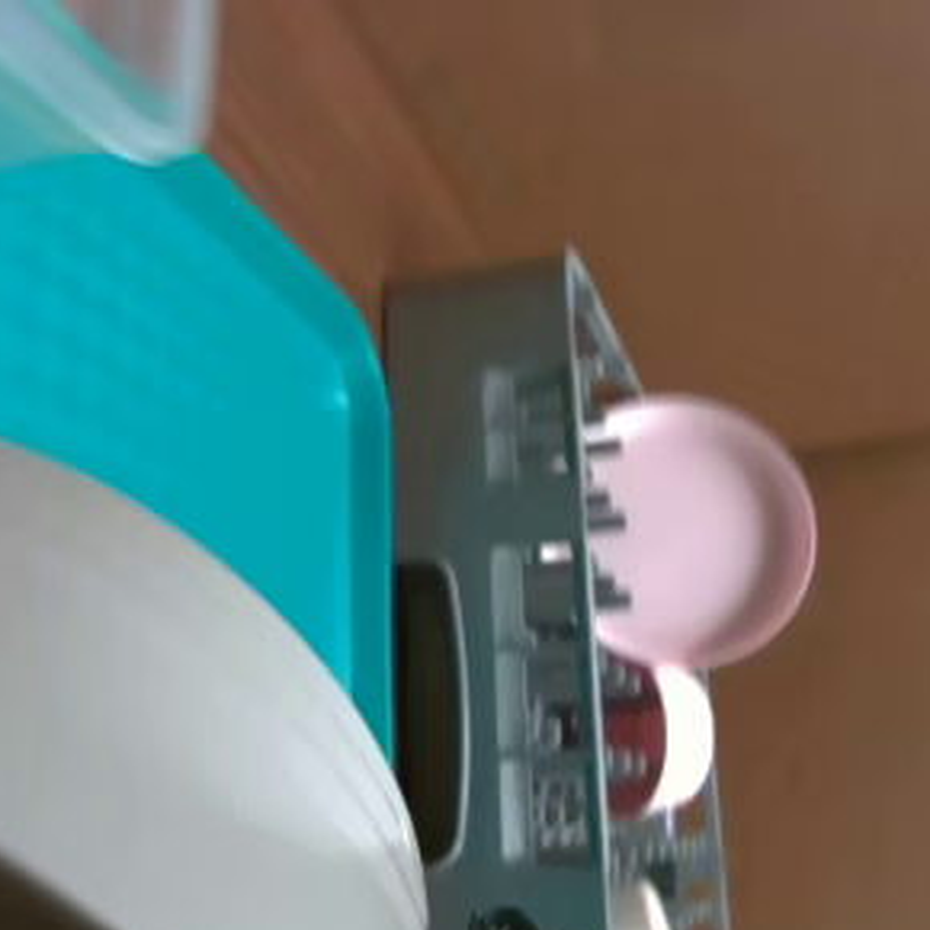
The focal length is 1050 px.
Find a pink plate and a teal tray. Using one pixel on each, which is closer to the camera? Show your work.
Pink plate: pixel (710, 556), depth ~ 71.7 cm
Teal tray: pixel (75, 306), depth ~ 31.5 cm
Comparison: 31.5 < 71.7
Closer: teal tray
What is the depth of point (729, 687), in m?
1.17
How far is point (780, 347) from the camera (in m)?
0.95
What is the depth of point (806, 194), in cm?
73.1
